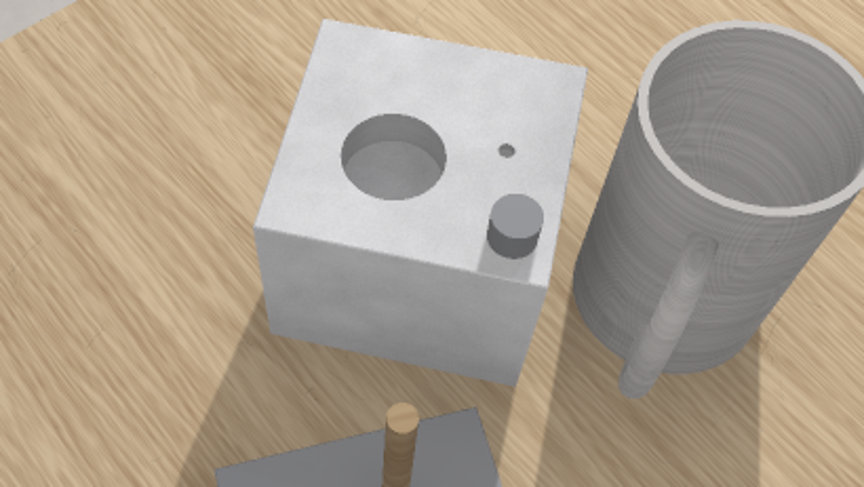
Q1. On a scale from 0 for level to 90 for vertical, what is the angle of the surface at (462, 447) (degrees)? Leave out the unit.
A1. 0

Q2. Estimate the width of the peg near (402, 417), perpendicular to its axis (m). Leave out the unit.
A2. 0.01

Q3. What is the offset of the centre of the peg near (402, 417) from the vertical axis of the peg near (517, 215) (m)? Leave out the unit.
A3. 0.07

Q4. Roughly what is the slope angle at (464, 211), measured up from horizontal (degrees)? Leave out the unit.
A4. 0

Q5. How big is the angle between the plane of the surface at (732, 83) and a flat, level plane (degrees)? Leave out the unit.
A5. 90

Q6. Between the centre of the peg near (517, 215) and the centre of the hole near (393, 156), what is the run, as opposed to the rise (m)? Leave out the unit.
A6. 0.05

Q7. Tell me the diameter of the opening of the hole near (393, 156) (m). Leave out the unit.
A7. 0.03

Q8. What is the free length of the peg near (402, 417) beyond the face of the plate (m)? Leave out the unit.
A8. 0.07

